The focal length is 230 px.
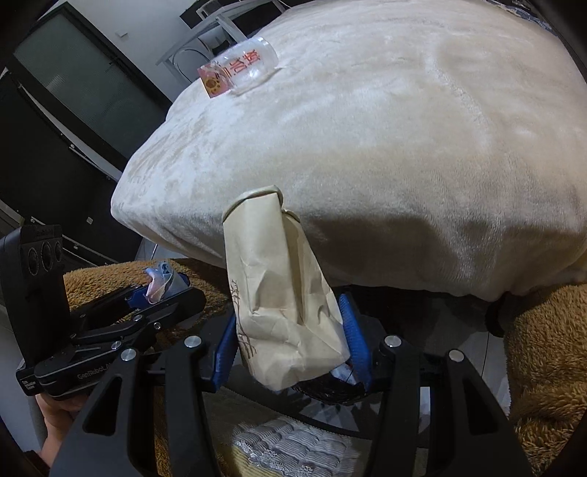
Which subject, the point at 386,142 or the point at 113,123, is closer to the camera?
the point at 386,142

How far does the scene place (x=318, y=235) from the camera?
0.164 m

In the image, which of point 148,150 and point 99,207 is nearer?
point 148,150

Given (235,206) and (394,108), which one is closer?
(235,206)

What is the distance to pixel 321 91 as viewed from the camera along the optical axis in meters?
0.169

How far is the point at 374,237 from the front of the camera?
0.470 ft

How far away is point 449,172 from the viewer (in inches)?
3.98

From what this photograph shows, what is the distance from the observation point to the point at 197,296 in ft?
0.461

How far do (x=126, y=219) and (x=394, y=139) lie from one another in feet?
1.282

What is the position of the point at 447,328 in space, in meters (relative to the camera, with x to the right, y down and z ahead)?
(0.363, 0.197, 0.403)

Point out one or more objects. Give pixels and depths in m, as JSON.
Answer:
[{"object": "creased brown paper bag", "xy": [278, 293], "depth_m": 0.088}, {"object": "wrapper", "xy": [161, 282], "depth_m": 0.132}]

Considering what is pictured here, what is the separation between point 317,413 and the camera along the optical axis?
1.492 ft

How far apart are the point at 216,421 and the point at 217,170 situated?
1.235 feet

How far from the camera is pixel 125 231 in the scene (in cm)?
111.2

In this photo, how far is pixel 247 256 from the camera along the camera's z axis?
0.297ft

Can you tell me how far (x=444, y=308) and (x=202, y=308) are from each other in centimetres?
51.8

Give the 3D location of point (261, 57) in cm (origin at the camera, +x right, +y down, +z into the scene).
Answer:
(-3.7, -23.5, 21.0)

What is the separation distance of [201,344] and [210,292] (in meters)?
0.314
